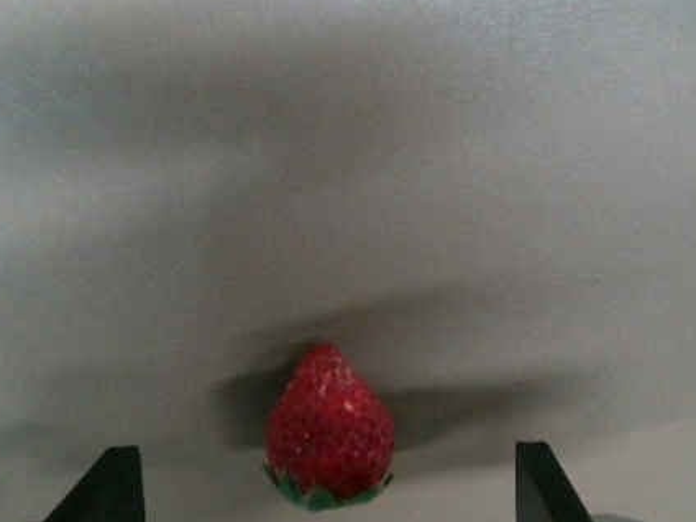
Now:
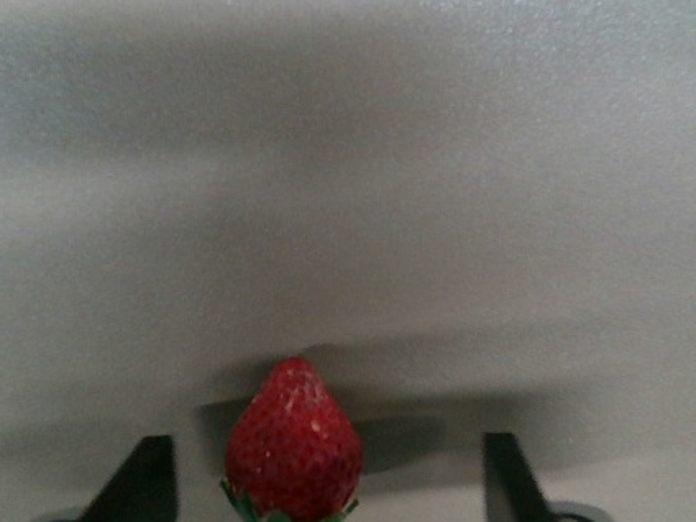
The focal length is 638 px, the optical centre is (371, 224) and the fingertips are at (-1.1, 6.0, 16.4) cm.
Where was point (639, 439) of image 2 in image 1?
[655, 400]
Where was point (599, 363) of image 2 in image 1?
[612, 330]
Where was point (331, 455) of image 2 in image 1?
[365, 432]
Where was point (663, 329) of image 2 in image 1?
[671, 293]
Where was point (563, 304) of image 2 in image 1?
[574, 276]
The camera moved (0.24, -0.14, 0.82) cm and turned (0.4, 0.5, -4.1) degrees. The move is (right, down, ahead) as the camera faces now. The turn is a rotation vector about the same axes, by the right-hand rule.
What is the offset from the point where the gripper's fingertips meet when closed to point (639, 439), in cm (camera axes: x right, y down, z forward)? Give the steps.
Match in image 1: (655, 400)
Lens distortion: small
With the camera's turn undone = (655, 400) rotated by (-0.4, -0.5, 4.1) degrees = (636, 424)
Parallax in y = 424 - 439 = -15 px
Pixels from centre = 424 - 224 = 200 px
Depth = (focal length * move down - pixels from centre * move ahead) / parallax = (638 * (-0.14) - 200 * 0.82) / (-15) = (-89.32 - 164) / (-15) = -253.32 / (-15) = 16.9 cm
Right of the camera = (x - centre x) * depth / focal length = (639 - 371) * 16.9 / 638 = 7.1 cm
Down from the camera = (y - centre y) * depth / focal length = (439 - 224) * 16.9 / 638 = 5.7 cm
Offset = (right, down, depth) - fingertips = (7.1, 5.7, 16.9) - (-1.1, 6.0, 16.4) = (8.2, -0.3, 0.5) cm
Between the fingers? no
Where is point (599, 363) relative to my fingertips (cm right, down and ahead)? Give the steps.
Match in image 1: (612, 330)
Lens distortion: small
With the camera's turn undone = (612, 330) rotated by (-0.4, -0.5, 4.1) degrees = (598, 351)
Parallax in y = 351 - 363 = -12 px
Pixels from centre = 351 - 224 = 127 px
Depth = (focal length * move down - pixels from centre * move ahead) / parallax = (638 * (-0.14) - 127 * 0.82) / (-12) = (-89.32 - 104.14) / (-12) = -193.46 / (-12) = 16.1 cm
Right of the camera = (x - centre x) * depth / focal length = (599 - 371) * 16.1 / 638 = 5.8 cm
Down from the camera = (y - centre y) * depth / focal length = (363 - 224) * 16.1 / 638 = 3.5 cm
Offset = (right, down, depth) - fingertips = (5.8, 3.5, 16.1) - (-1.1, 6.0, 16.4) = (6.9, -2.5, -0.3) cm
Between the fingers? no
